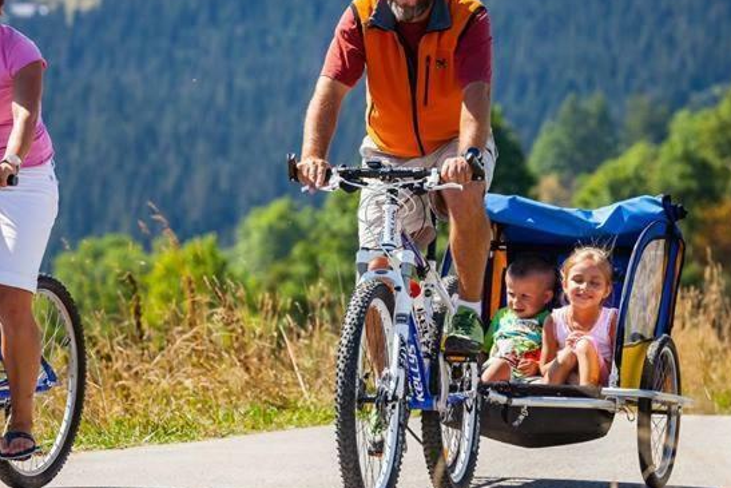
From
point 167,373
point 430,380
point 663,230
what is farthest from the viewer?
point 167,373

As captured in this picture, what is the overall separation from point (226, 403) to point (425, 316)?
297 inches

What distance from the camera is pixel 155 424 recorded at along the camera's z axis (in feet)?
65.2

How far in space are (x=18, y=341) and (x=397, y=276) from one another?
173 cm

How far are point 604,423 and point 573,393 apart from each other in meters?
0.35

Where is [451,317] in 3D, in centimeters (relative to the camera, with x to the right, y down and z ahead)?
(33, 28, 1475)

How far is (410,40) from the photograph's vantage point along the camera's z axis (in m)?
14.8

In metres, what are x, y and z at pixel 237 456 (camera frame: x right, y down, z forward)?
(-0.59, 0.97, 17.43)

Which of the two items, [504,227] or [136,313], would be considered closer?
[504,227]

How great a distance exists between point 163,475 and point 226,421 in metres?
4.53

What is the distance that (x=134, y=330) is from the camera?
22.9 meters

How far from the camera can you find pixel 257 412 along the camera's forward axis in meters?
21.0

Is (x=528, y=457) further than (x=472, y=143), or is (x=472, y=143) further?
(x=528, y=457)

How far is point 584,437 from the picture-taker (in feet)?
51.1

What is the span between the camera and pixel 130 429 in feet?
64.4

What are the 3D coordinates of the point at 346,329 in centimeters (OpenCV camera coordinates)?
(-6, 29, 1286)

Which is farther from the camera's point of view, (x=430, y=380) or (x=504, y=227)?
(x=504, y=227)

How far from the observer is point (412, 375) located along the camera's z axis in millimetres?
13780

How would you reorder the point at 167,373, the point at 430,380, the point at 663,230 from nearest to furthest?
the point at 430,380, the point at 663,230, the point at 167,373

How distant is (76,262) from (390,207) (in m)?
10.3

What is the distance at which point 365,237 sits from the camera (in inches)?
564

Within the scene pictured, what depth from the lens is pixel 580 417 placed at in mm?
15303

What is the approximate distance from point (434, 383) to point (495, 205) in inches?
115
